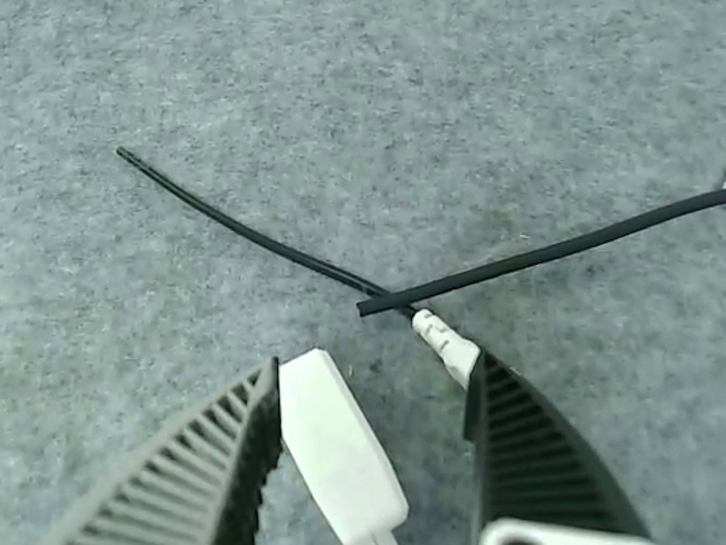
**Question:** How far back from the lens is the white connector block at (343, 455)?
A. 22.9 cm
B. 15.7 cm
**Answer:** B

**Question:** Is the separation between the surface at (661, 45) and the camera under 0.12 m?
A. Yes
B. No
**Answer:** B

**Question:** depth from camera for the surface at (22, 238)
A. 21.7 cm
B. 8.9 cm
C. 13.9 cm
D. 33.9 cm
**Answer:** A

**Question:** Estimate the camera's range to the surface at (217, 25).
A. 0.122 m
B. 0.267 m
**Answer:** B

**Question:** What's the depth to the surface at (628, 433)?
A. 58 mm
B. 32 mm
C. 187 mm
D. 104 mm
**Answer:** C

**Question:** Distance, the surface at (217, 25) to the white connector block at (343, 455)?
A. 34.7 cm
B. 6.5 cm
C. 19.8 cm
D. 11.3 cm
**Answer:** C

